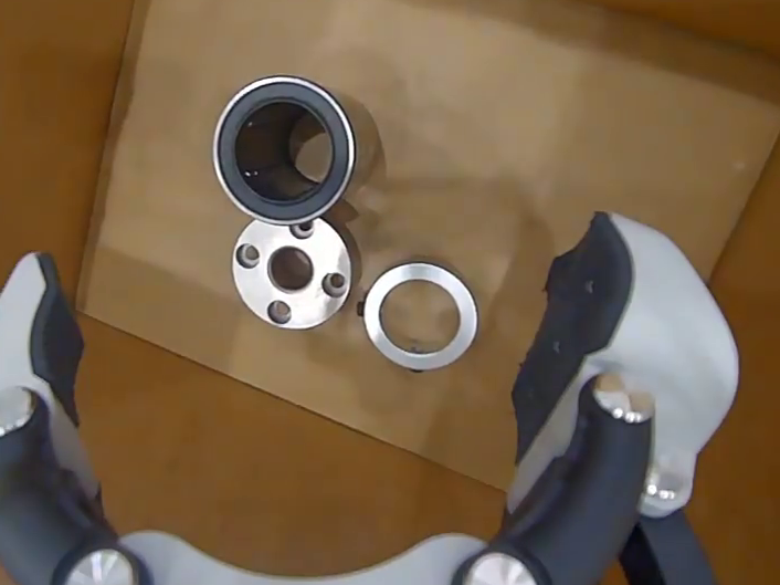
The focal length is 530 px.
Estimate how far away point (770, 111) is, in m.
0.20
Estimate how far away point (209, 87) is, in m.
0.26
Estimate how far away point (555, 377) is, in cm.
8.7
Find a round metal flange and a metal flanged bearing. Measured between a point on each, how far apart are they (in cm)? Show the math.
Round metal flange: pixel (415, 272), depth ≈ 23.3 cm
Metal flanged bearing: pixel (288, 272), depth ≈ 24.8 cm
Gap in the image plane ≈ 5.7 cm
Depth gap = 24.8 - 23.3 = 1.5 cm
Distance = √(gap in the image plane² + depth gap²) = √(5.7² + 1.5²) = 5.9 cm
